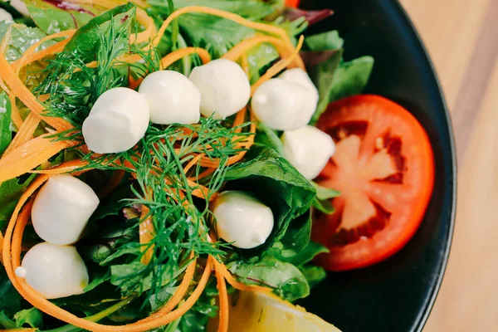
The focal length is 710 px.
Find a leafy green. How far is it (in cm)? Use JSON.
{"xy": [273, 186], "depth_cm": 26.8}
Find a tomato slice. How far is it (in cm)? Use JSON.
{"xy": [372, 182], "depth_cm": 29.8}
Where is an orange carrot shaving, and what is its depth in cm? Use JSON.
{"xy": [180, 288], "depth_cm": 25.2}
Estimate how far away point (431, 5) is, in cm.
35.4
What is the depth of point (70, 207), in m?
0.24
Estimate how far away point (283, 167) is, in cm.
26.2
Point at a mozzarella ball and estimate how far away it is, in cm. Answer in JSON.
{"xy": [54, 270], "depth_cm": 24.9}
